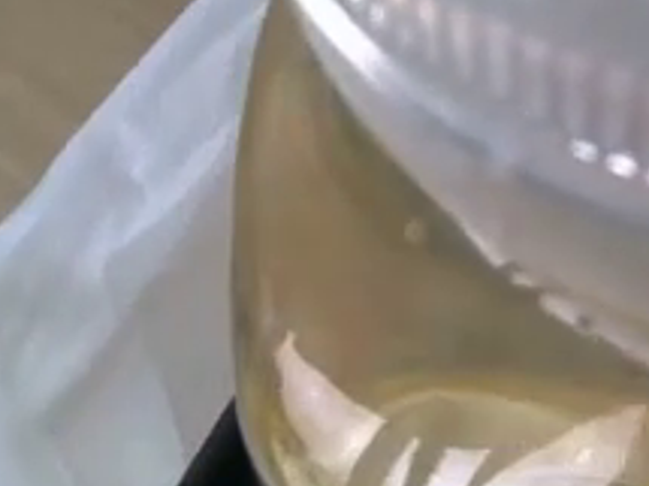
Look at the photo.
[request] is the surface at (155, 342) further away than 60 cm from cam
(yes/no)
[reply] No.
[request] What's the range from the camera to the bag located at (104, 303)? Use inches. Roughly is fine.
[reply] 11 in.
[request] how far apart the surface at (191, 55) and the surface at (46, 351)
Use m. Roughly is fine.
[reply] 0.08 m.
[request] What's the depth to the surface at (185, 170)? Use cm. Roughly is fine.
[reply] 27 cm.
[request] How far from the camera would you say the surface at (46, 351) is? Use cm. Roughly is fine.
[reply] 27 cm.
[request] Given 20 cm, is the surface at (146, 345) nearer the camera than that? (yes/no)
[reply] No.
